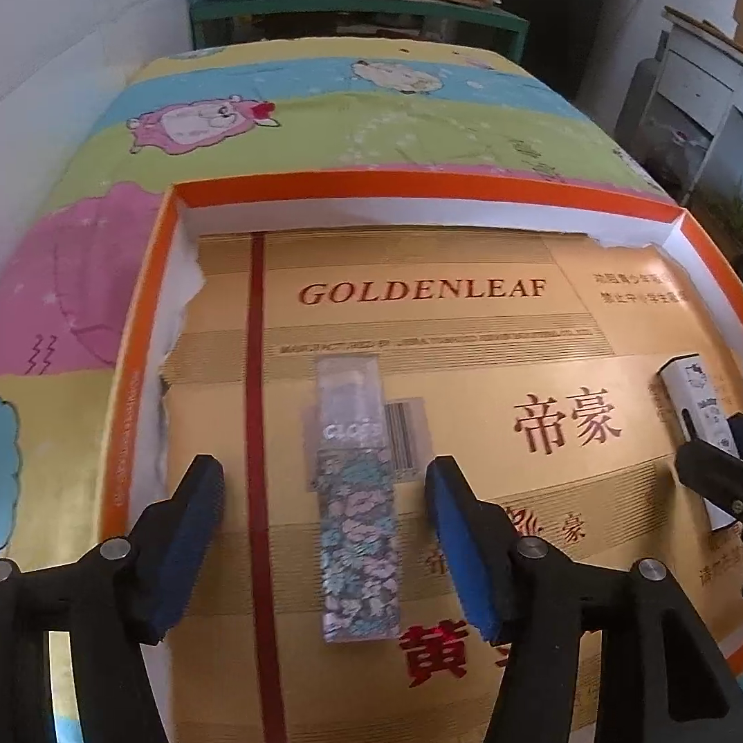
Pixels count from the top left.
Which of the cartoon-print bed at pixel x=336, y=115 and the floral-patterned slim case is at the greater distance from the camera? the cartoon-print bed
Planning a pinch grasp on the floral-patterned slim case: how wide is it, in mm? Roughly is fine. Don't use digits. twenty millimetres
